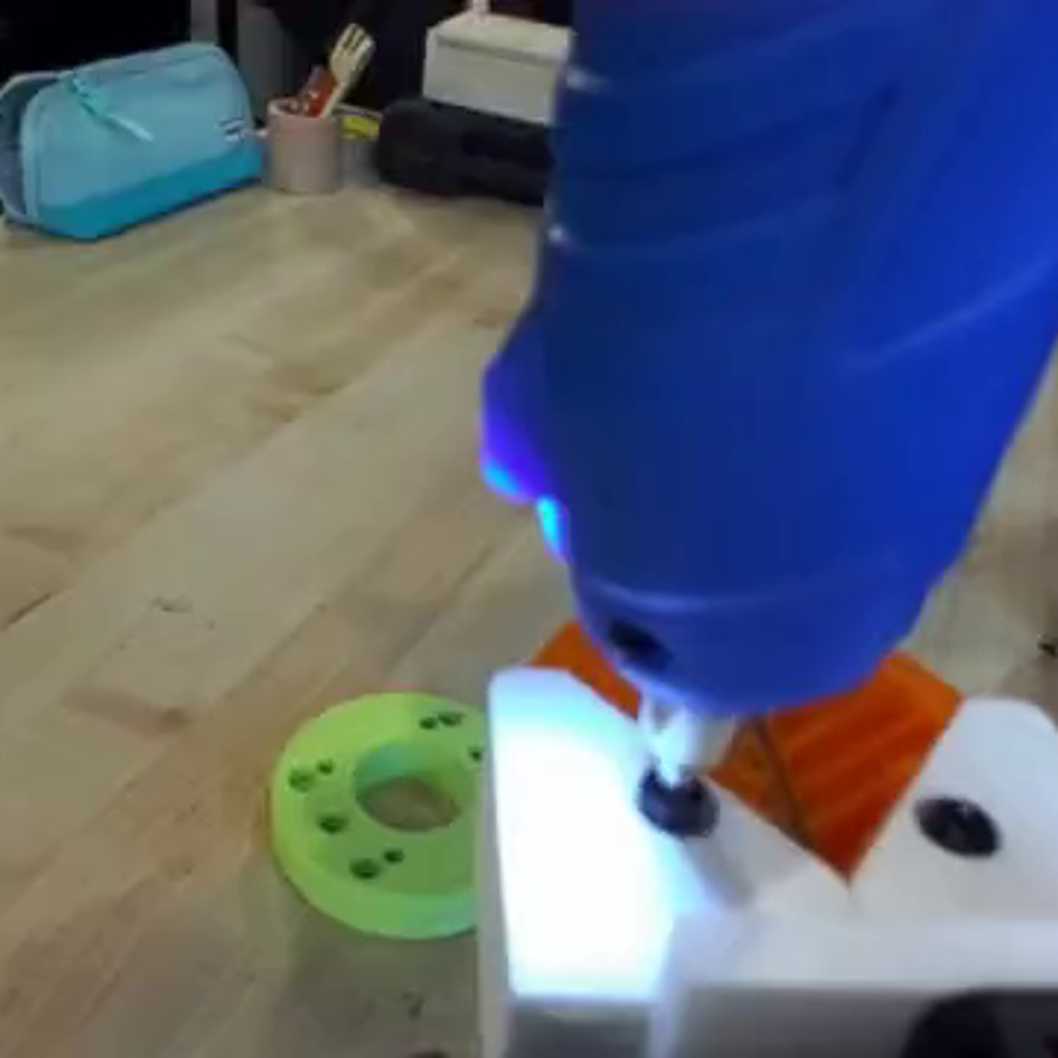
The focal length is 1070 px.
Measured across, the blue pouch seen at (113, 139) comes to 4 inches.
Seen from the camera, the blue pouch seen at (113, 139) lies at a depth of 29 inches.
